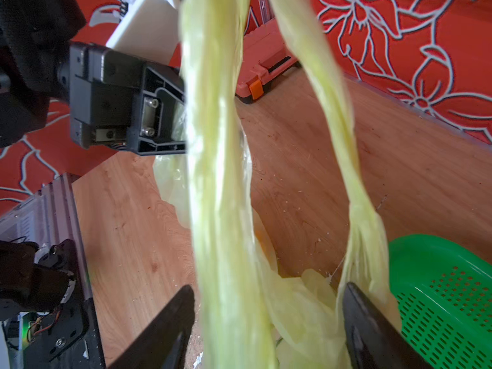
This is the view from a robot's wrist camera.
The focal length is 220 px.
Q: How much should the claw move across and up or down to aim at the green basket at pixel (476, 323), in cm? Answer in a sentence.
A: It needs 25.7 centimetres to the right and 19.0 centimetres down.
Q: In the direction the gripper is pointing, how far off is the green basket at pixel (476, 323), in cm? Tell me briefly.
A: Roughly 10.2 centimetres ahead of the tips.
